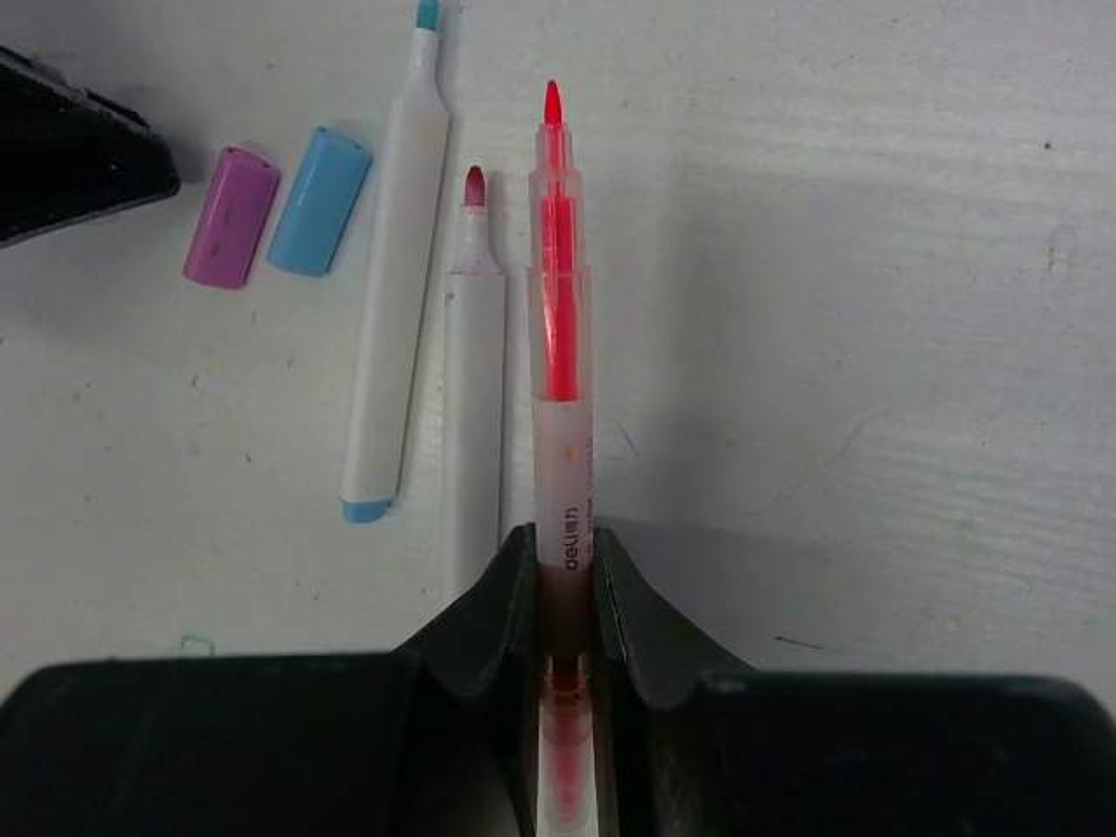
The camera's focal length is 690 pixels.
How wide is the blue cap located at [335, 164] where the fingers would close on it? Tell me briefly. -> Somewhere near 0.5 inches.
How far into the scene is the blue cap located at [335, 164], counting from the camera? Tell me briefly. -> The depth is 5.6 inches.
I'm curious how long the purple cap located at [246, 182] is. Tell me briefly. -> It's 1.2 inches long.
